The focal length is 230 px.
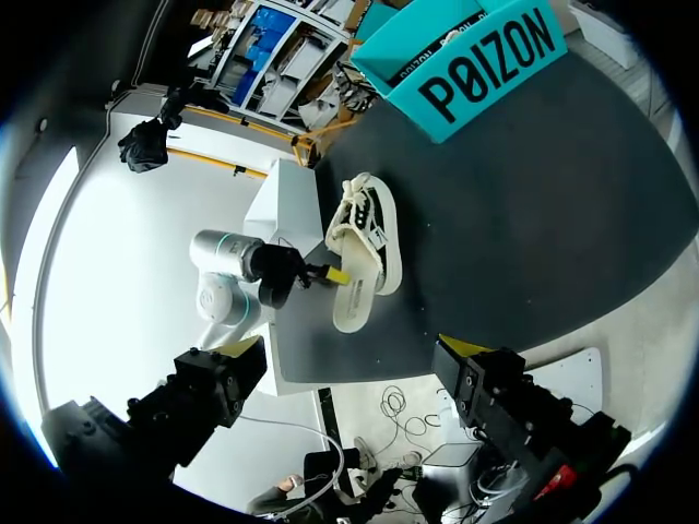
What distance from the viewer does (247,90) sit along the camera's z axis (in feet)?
5.353

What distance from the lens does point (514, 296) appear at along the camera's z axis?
0.254 m

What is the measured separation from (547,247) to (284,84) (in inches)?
91.17

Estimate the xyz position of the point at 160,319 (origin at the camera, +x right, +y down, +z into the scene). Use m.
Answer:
(-1.294, 0.402, 1.114)

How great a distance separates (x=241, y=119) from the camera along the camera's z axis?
164.6cm

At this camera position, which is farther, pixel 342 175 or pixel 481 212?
pixel 342 175

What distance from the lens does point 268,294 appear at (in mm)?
388

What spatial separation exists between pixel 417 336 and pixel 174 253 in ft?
5.679

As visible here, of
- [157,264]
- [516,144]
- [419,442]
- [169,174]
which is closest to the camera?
[516,144]

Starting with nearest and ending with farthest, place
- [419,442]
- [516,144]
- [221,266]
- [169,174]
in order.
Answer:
1. [516,144]
2. [221,266]
3. [419,442]
4. [169,174]

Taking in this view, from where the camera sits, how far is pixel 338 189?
627 mm

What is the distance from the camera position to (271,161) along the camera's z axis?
2.207 metres

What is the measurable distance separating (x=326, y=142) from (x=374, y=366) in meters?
2.282

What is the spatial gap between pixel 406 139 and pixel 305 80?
1937mm

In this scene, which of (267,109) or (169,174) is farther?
(267,109)

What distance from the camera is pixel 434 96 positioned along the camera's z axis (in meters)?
0.281

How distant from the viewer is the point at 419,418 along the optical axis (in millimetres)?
1045

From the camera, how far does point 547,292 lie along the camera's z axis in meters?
0.216

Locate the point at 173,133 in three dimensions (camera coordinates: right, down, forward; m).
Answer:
(-1.707, -1.206, 1.447)

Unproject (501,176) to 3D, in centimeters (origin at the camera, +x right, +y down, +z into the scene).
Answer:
(23.1, -12.9, 28.3)

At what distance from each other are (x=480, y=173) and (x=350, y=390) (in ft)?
5.379

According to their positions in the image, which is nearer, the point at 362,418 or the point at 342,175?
the point at 342,175

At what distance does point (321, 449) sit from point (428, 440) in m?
0.991
